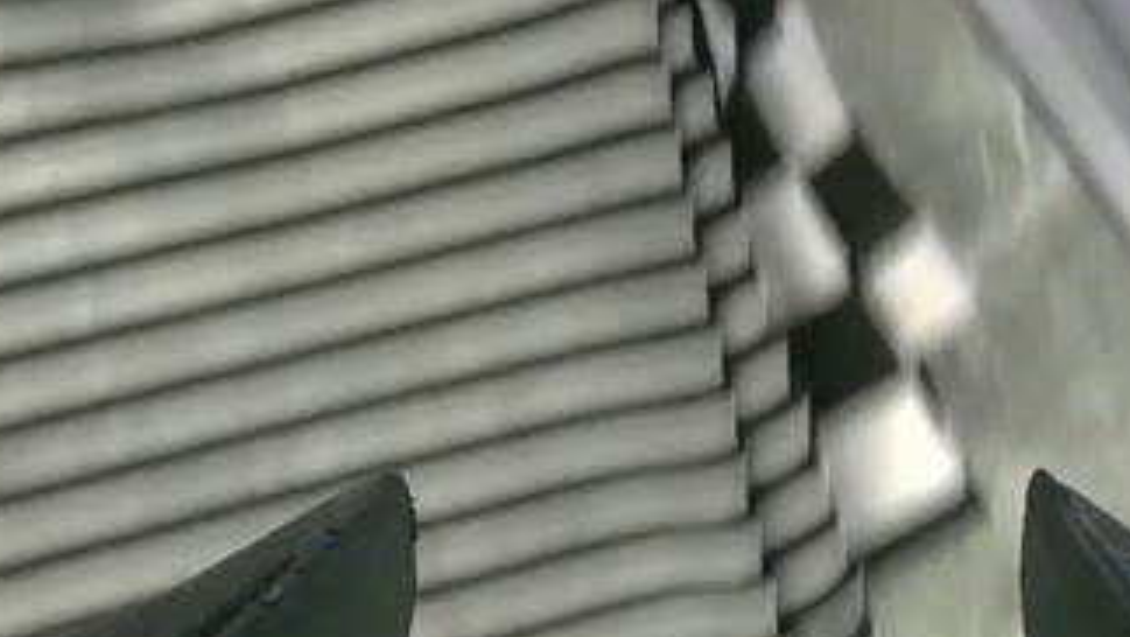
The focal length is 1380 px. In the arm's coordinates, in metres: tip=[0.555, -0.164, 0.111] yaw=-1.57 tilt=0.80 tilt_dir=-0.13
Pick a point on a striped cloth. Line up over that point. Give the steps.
Striped cloth: pixel (159, 117)
Going straight down, the gripper lands at: (681, 443)
Error right in the picture ≈ -0.070 m
Error up in the picture ≈ 0.047 m
Picture right, in the arm's axes = (cos(yaw), sin(yaw)) = (cos(-1.57), sin(-1.57)) = (0.001, -1.000)
Picture up, in the arm's axes = (-sin(yaw), cos(yaw)) = (1.000, 0.001)
Move = error right × picture right + error up × picture up = -0.070 × (0.001, -1.000) + 0.047 × (1.000, 0.001) = (0.047, 0.070) m
Goal = tip + move = (0.555, -0.164) + (0.047, 0.070) = (0.602, -0.094) m
Length of the move = √(0.047² + 0.070²) = 0.084 m
Lined up before the move (within 0.02 m)? 0.084 ≥ 0.02, so no
